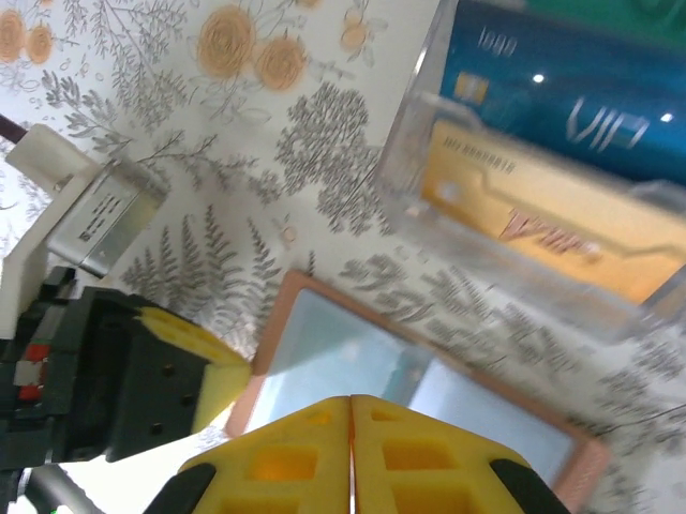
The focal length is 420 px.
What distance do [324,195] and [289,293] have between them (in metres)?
0.053

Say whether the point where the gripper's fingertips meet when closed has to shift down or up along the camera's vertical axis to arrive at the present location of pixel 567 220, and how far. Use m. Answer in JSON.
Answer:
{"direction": "up", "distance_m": 0.048}

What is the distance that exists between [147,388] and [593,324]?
183 mm

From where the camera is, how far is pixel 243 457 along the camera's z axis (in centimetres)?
6.5

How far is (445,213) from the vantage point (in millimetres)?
166

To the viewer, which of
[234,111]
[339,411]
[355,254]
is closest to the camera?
[339,411]

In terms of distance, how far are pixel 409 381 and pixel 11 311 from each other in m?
0.160

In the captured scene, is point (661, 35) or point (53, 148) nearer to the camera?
point (661, 35)

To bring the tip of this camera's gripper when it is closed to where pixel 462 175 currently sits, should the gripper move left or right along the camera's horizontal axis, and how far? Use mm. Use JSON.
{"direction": "right", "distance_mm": 40}

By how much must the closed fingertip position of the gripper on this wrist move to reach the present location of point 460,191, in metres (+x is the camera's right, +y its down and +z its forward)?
(0.041, -0.060, 0.061)

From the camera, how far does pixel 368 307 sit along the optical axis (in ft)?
0.670

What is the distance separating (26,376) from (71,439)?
43mm

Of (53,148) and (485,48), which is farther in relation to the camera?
(53,148)

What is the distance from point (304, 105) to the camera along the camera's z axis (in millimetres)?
215

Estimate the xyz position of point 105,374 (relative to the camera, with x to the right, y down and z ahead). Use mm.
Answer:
(-99, 48, 170)

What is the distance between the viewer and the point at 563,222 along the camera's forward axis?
0.449 feet

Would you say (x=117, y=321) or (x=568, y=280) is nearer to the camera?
(x=568, y=280)

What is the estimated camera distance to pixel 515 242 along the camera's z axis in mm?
154

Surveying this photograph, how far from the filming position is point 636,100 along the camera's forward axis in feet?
0.380

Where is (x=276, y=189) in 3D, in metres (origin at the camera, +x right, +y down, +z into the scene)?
(-0.037, -0.036, 0.224)

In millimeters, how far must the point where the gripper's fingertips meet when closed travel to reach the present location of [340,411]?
14

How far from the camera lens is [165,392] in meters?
0.179

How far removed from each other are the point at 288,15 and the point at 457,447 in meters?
0.222

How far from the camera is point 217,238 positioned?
0.793ft

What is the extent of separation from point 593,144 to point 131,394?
19.5cm

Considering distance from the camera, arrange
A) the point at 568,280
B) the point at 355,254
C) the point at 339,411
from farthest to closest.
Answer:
the point at 355,254, the point at 568,280, the point at 339,411

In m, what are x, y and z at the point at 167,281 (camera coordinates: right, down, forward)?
(-0.111, 0.015, 0.259)
